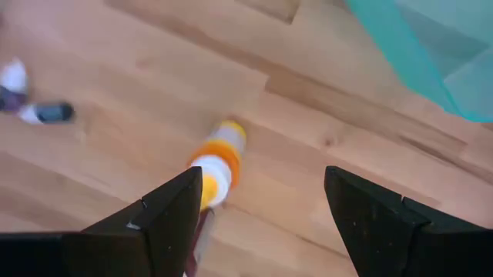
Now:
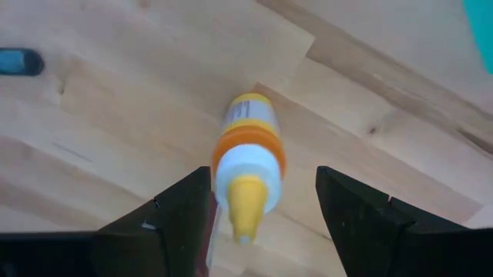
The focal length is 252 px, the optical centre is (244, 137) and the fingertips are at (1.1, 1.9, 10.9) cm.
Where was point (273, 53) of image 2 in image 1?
[239, 90]
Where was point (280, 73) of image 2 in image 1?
[246, 104]
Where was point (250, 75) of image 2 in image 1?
[223, 108]
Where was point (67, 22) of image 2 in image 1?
[91, 82]
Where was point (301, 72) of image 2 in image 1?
[262, 102]
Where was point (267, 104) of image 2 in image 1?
[236, 128]
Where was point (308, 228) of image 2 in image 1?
[286, 230]
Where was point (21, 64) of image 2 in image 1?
[59, 113]
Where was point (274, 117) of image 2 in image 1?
[240, 137]
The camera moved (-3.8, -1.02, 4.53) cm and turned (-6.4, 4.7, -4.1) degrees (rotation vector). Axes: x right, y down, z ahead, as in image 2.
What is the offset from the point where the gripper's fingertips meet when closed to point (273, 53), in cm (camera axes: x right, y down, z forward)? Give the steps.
Match in image 1: (239, 90)
Lens distortion: small
Without the rotation = (239, 90) rotated by (6.4, -4.7, 4.1) degrees = (222, 59)
Disparity in x = 222 − 273 = -51 px
Pixels from centre = 222 − 244 = -22 px
Depth = (focal length × move right − pixels from centre × move ahead) ÷ disparity = (252 × (-3.8) − (-22) × 4.53) ÷ (-51) = (-957.6 − (-99.66)) ÷ (-51) = -857.94 ÷ (-51) = 16.8 cm
Right of the camera = (x − centre x) × depth ÷ focal length = (273 − 244) × 16.8 ÷ 252 = 1.9 cm
Down from the camera = (y − centre y) × depth ÷ focal length = (53 − 137) × 16.8 ÷ 252 = -5.6 cm
From the fingertips = (right, down, depth) − fingertips = (1.9, -5.6, 16.8) − (1.1, 1.9, 10.9) = (0.8, -7.5, 5.9) cm
Is that point where the fingertips would close? no
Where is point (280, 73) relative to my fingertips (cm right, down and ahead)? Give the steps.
Match in image 1: (246, 104)
Lens distortion: small
Without the rotation = (246, 104) rotated by (6.4, -4.7, 4.1) degrees = (229, 74)
Disparity in x = 229 − 280 = -51 px
Pixels from centre = 229 − 244 = -15 px
Depth = (focal length × move right − pixels from centre × move ahead) ÷ disparity = (252 × (-3.8) − (-15) × 4.53) ÷ (-51) = (-957.6 − (-67.95)) ÷ (-51) = -889.65 ÷ (-51) = 17.4 cm
Right of the camera = (x − centre x) × depth ÷ focal length = (280 − 244) × 17.4 ÷ 252 = 2.5 cm
Down from the camera = (y − centre y) × depth ÷ focal length = (73 − 137) × 17.4 ÷ 252 = -4.4 cm
From the fingertips = (right, down, depth) − fingertips = (2.5, -4.4, 17.4) − (1.1, 1.9, 10.9) = (1.4, -6.3, 6.5) cm
Is that point where the fingertips would close? no
